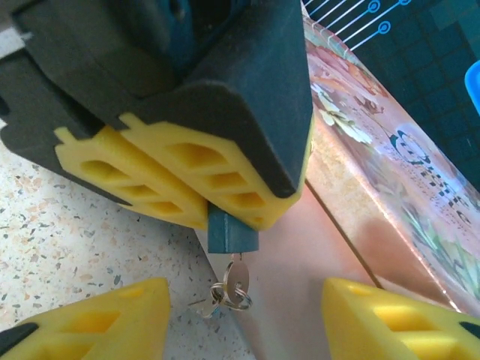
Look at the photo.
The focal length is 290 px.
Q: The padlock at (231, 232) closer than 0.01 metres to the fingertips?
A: No.
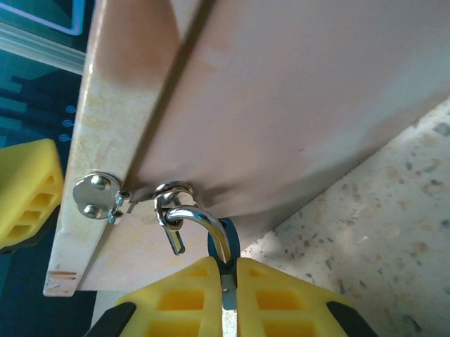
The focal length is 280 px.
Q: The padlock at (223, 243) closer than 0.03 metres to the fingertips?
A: Yes.
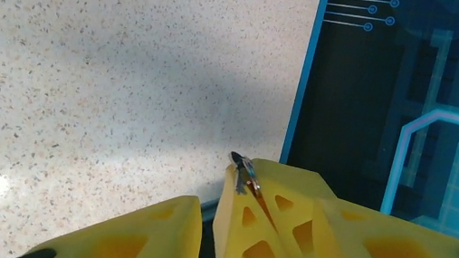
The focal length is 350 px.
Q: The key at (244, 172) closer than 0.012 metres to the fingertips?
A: No.
